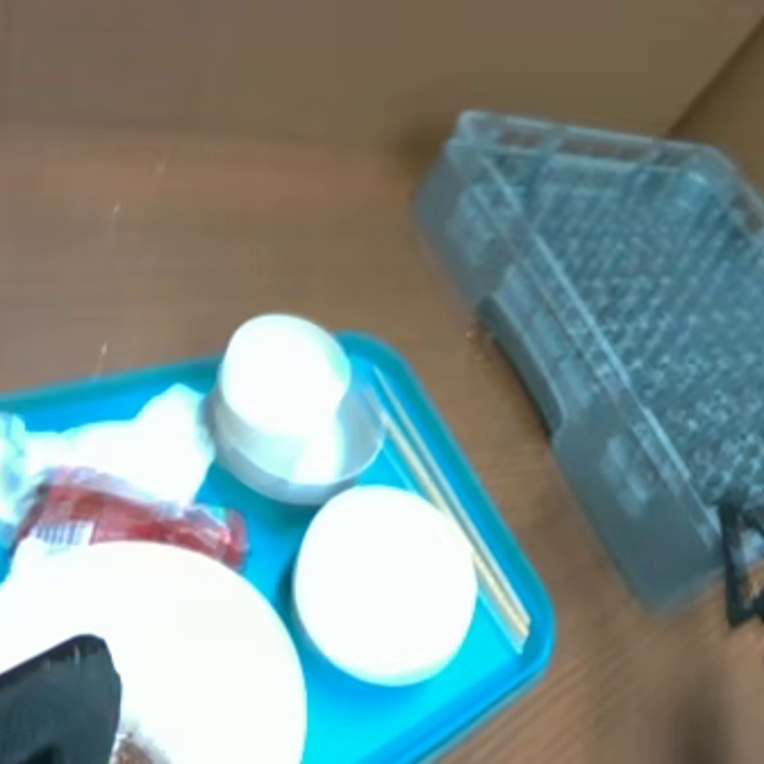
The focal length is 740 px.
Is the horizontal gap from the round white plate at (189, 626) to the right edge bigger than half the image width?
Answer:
yes
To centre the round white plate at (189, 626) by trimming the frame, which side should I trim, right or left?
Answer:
right
